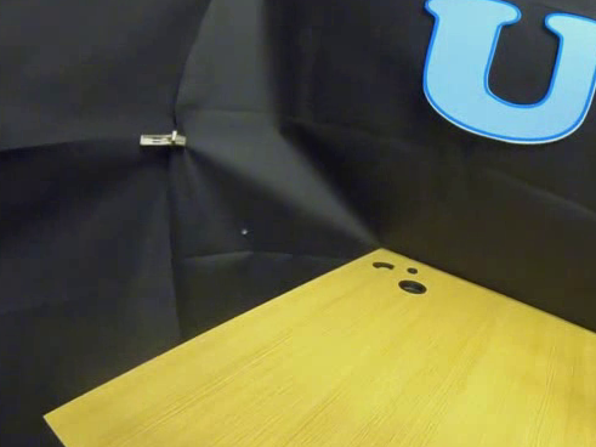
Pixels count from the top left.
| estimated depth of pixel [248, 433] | 32.4 cm |
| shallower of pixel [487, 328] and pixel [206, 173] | pixel [487, 328] |
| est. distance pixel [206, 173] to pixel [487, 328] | 62.8 cm |
